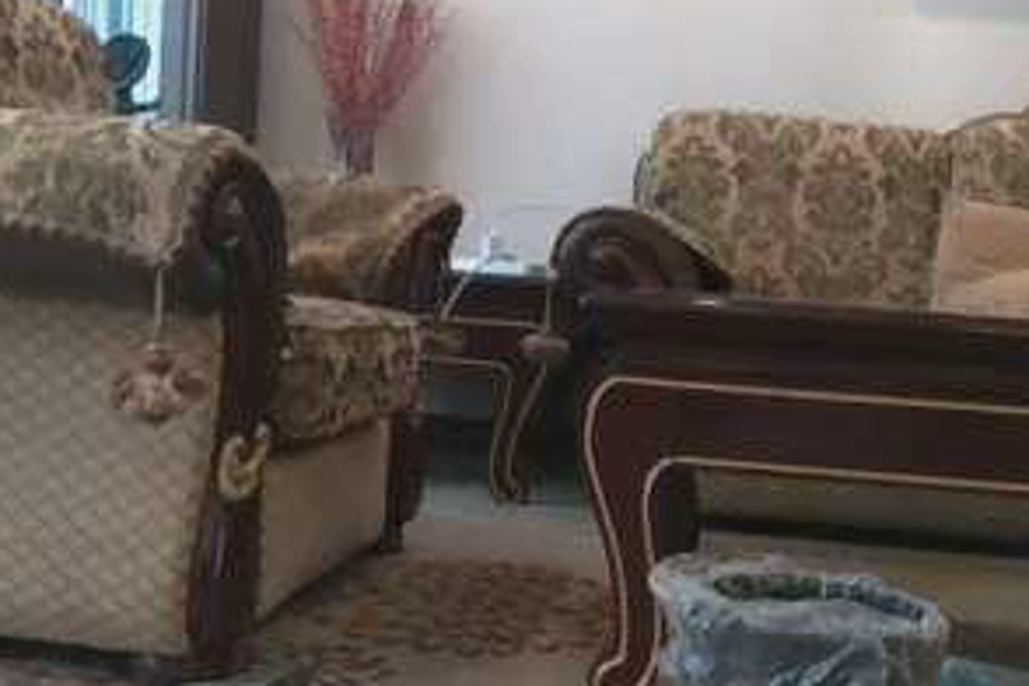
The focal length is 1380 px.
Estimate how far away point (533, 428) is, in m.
3.150
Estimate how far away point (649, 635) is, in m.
1.698
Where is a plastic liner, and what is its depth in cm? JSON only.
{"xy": [768, 631], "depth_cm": 112.3}
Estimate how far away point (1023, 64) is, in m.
3.640
